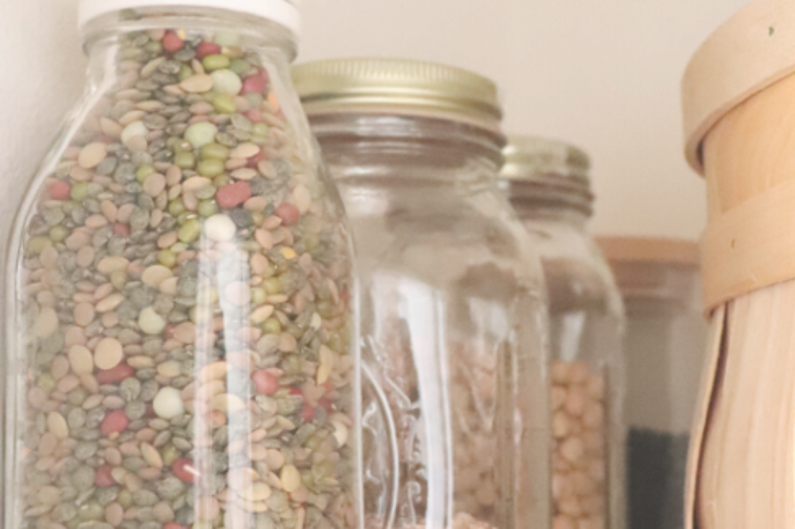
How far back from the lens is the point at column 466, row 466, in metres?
0.546
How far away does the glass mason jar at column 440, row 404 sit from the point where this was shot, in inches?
21.4
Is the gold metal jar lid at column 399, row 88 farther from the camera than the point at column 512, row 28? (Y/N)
N.
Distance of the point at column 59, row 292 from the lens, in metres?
0.464
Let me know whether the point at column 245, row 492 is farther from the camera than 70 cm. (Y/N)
N.
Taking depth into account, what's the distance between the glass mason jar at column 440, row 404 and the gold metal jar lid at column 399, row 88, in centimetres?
8.9
